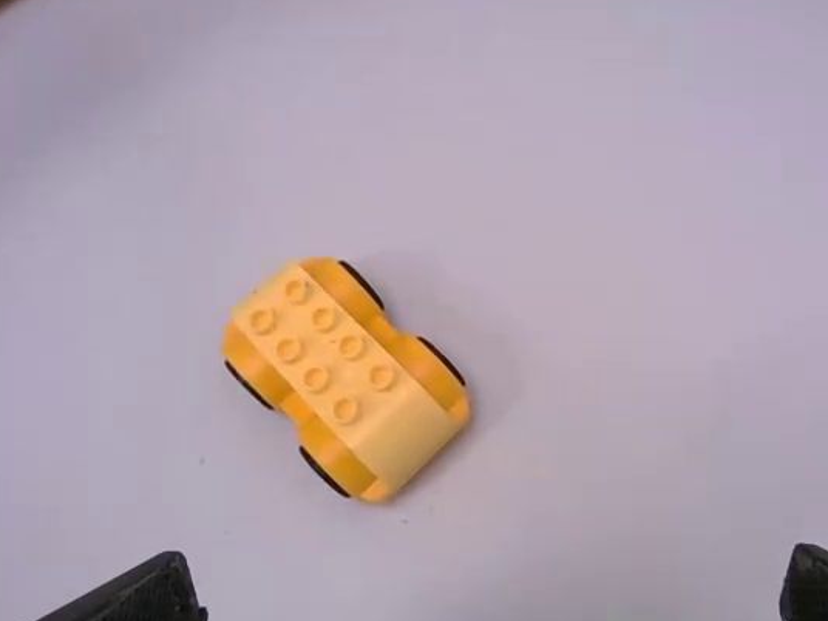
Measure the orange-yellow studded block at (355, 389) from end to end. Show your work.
True size ≈ 8.8 cm
Opposite edges: (256, 290), (427, 461)
Size in the image = √((427 - 256)² + (461 - 290)²) = 242 px
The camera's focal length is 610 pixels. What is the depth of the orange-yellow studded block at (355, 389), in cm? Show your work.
Distance from the camera = focal length × true size / size in the image = 610 × 8.8 / 242 = 22.2 cm
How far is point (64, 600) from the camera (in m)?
0.23
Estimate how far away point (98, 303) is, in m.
0.27
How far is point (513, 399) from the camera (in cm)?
23.9
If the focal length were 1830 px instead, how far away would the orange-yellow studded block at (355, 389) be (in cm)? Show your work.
Distance from the camera = focal length × true size / size in the image = 1830 × 8.8 / 242 = 66.5 cm
